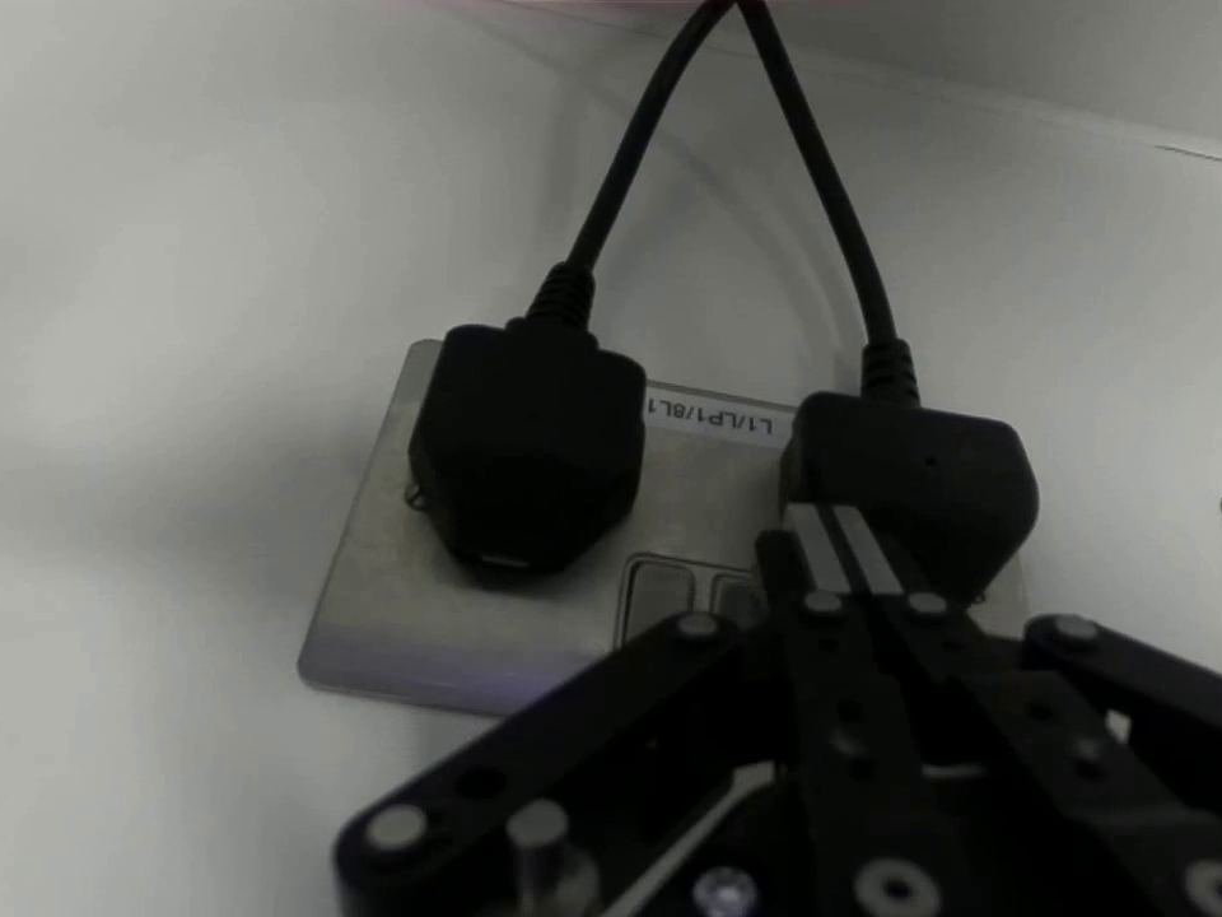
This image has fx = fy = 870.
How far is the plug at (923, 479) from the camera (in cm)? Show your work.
Actual size ≈ 5.1 cm
Opposite edges: (801, 405), (1024, 540)
Size in pixels = √((1024 − 801)² + (540 − 405)²) = 261 px
Distance from the camera = focal length × actual size / size in pixels = 870 × 5.1 / 261 = 17.0 cm
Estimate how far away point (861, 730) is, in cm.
9.1
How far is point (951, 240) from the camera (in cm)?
26.6
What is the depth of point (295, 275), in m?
0.213
